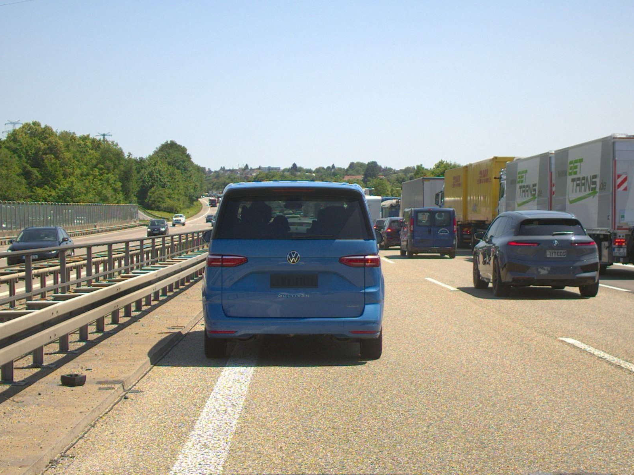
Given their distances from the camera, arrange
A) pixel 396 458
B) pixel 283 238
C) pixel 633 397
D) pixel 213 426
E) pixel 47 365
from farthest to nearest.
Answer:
pixel 283 238
pixel 47 365
pixel 633 397
pixel 213 426
pixel 396 458

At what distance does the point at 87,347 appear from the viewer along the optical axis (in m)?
14.9

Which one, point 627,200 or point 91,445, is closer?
point 91,445

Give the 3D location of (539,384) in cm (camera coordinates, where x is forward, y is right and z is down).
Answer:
(1240, 202, 134)

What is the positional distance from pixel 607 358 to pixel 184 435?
691 cm

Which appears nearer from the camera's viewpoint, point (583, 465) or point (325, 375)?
point (583, 465)

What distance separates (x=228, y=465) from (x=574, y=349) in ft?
27.1

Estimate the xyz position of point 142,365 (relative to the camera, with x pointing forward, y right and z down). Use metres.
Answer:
(12.99, -1.67, 1.22)

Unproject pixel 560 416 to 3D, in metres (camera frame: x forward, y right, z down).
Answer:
(10.37, 1.85, 1.36)

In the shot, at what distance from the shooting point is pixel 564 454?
8825 millimetres

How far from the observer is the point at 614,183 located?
35431 millimetres

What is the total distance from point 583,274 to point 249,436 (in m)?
17.0

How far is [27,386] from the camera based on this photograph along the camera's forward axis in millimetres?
11116

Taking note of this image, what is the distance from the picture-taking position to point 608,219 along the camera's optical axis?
36.3m

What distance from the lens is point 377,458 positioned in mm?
8522

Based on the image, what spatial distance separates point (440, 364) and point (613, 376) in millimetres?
1831

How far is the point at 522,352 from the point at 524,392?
3711 mm

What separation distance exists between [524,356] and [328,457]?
265 inches

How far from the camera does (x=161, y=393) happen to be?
11.6m

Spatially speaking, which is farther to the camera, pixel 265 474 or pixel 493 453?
pixel 493 453

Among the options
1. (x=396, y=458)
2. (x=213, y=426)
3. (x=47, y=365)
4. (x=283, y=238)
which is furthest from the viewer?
(x=283, y=238)

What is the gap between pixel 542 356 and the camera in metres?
14.9

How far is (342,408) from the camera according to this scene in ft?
35.6
